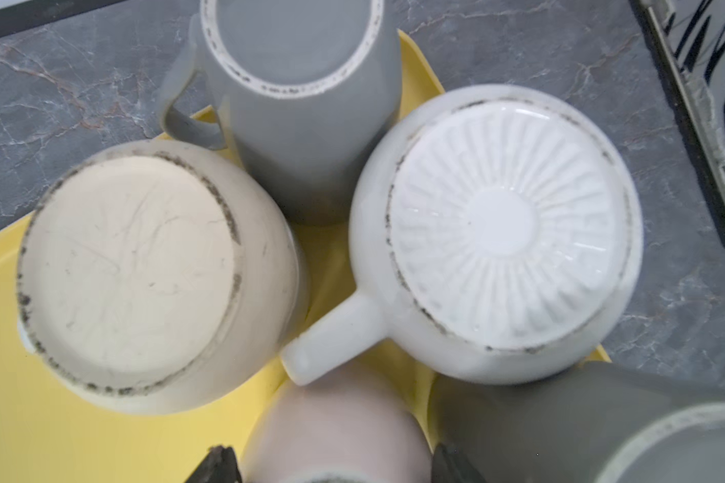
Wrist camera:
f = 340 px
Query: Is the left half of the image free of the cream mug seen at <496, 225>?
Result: yes
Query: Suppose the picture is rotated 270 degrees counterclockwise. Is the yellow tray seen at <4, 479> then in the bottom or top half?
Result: top
